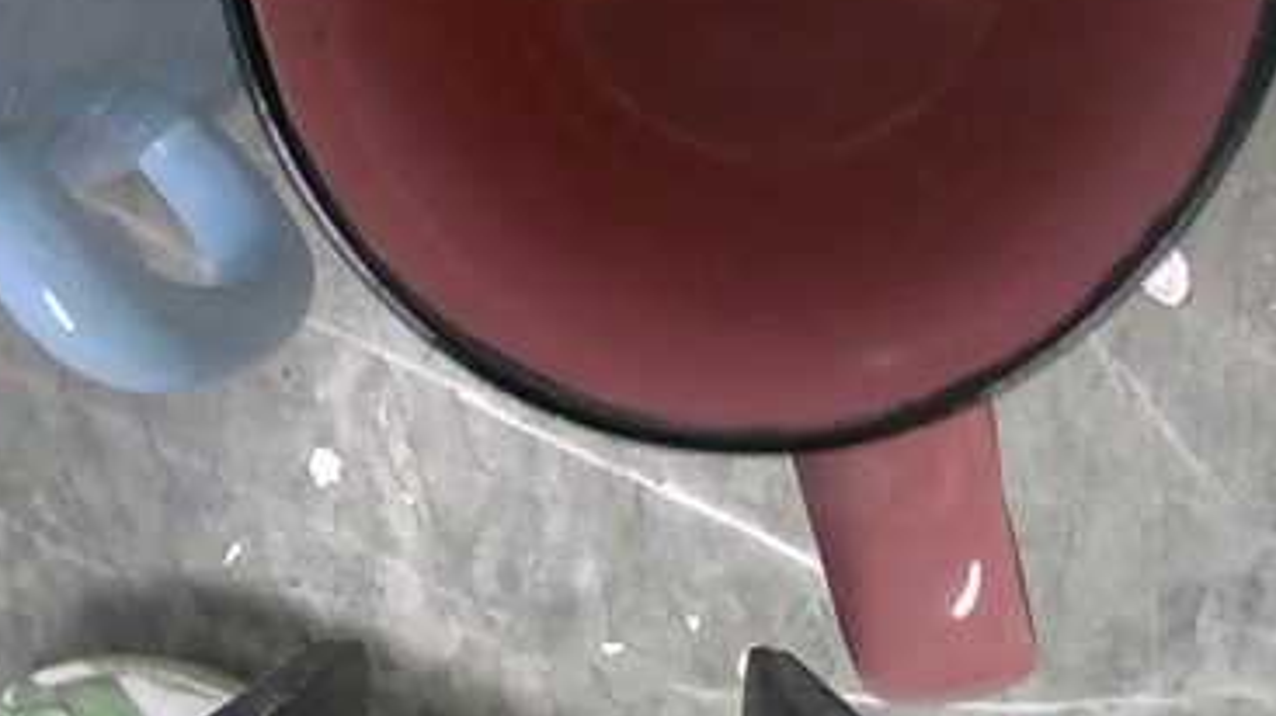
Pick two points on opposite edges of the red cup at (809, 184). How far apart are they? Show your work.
Physical size: about 7.5 cm
Edge pixels: (304, 184), (1208, 184)
Size in the image = 1208 - 304 = 904 px
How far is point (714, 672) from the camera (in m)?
0.278
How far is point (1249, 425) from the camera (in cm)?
24.3
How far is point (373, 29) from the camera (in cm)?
13.0
